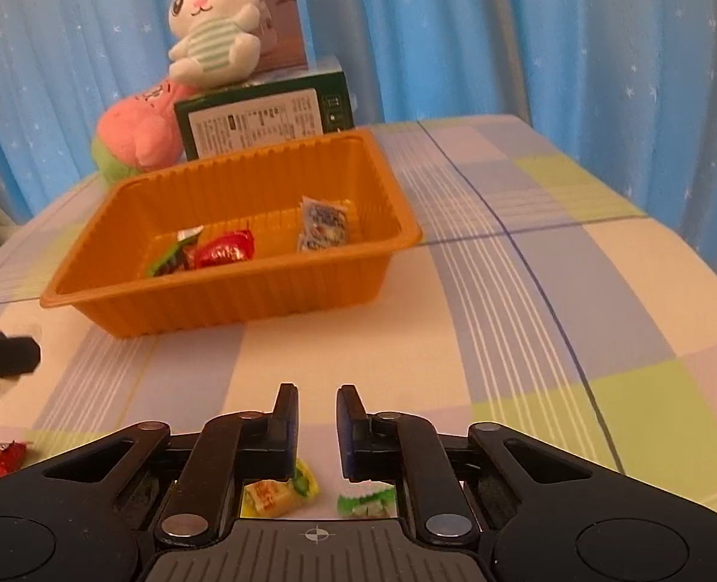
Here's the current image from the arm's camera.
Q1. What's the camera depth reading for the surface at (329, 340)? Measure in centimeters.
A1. Around 30.1 cm.

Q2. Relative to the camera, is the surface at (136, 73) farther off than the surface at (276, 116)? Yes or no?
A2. Yes.

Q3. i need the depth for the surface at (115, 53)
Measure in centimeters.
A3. Around 77.5 cm.

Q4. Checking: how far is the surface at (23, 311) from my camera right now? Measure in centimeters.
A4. Around 37.1 cm.

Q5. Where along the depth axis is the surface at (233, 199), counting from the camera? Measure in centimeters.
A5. Around 43.9 cm.

